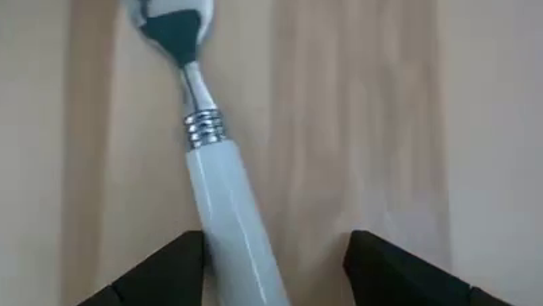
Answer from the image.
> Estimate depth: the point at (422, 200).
The camera's distance to the point at (422, 200) comes out to 10.8 cm.
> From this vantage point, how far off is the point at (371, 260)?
The z-distance from the camera to the point at (371, 260) is 9.4 cm.
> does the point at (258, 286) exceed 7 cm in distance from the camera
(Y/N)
Y
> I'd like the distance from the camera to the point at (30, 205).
The camera is separated from the point at (30, 205) by 10.0 cm.
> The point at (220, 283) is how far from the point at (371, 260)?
A string stretched from the point at (371, 260) to the point at (220, 283) would measure 3.4 cm.
